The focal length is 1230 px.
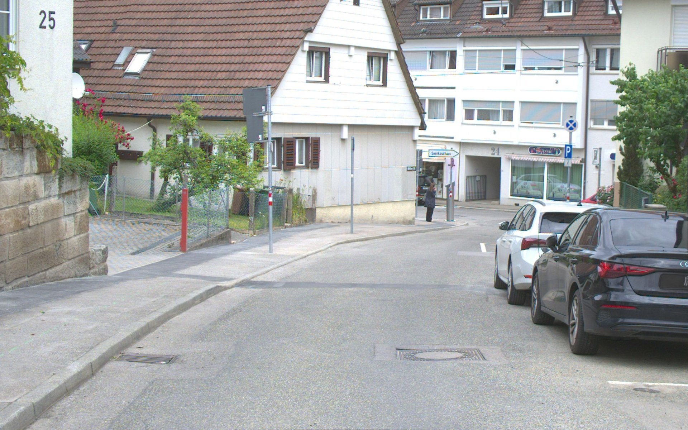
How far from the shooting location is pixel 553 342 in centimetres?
1289

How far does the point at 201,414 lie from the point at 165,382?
4.80 ft

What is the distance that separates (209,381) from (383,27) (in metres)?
34.5

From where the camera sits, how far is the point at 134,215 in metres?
34.2

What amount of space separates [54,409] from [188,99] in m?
33.9

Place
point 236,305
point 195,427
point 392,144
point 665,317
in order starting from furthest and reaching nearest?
point 392,144, point 236,305, point 665,317, point 195,427

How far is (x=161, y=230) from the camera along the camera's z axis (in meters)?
29.0

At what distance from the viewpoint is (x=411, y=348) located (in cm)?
1188

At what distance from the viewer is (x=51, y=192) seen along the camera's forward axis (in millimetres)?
15929

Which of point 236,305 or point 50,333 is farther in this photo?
point 236,305

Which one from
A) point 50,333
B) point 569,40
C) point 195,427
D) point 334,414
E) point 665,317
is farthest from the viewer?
point 569,40

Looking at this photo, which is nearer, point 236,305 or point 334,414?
point 334,414

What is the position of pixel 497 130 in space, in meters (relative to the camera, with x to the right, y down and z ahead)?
(8.55, -4.36, 67.21)

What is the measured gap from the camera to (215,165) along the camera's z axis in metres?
36.7

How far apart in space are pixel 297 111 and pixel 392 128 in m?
5.69

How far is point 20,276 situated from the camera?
14842mm

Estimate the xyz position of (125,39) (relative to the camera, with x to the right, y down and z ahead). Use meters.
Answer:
(-8.06, -6.34, 45.76)

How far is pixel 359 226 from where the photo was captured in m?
40.4

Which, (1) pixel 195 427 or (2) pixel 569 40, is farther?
(2) pixel 569 40

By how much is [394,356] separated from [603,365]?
1.92 m

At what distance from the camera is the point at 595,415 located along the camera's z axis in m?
8.75

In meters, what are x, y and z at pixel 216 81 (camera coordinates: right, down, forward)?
(-4.23, -4.35, 41.64)

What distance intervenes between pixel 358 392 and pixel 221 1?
3621cm
